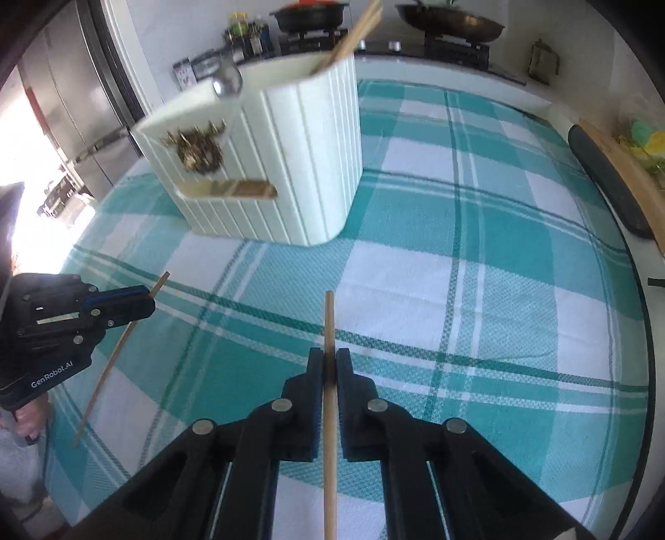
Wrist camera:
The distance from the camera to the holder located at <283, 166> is 13.3 centimetres.
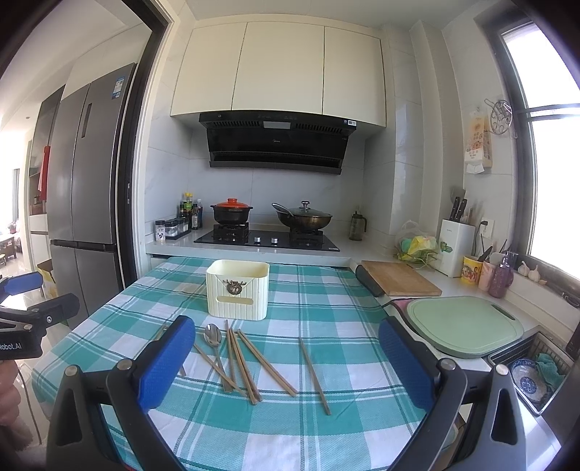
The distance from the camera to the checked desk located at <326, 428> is 26.2 centimetres.
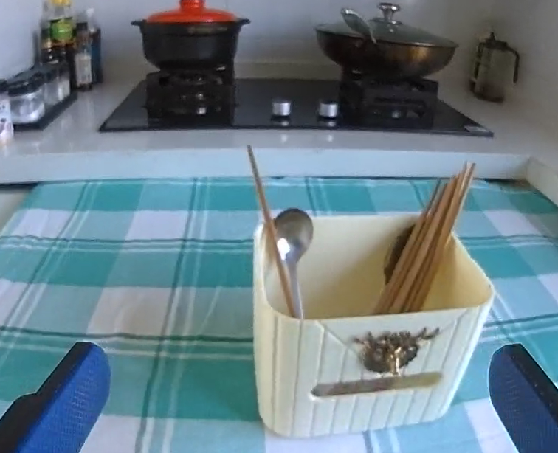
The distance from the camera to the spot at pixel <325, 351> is 27.7 centimetres.
